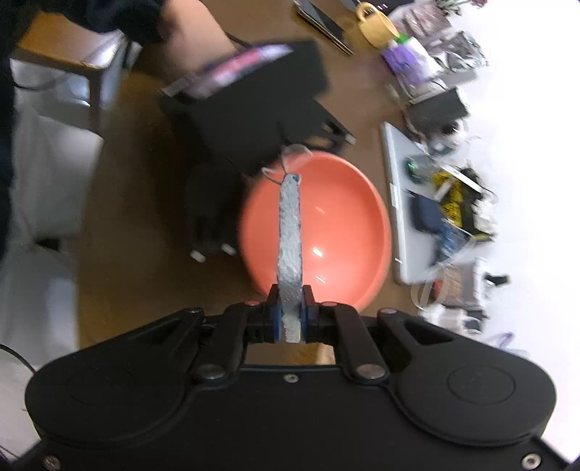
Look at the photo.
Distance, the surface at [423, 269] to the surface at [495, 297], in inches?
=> About 11.3 in apart.
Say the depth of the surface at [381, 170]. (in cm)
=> Somewhere near 46.8 cm.
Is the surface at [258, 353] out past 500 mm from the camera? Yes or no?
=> no
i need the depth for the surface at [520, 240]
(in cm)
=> Depth: 51.9 cm.
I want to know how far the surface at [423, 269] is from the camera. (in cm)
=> Approximately 50.6 cm.
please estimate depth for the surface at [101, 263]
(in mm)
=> Maybe 178 mm.
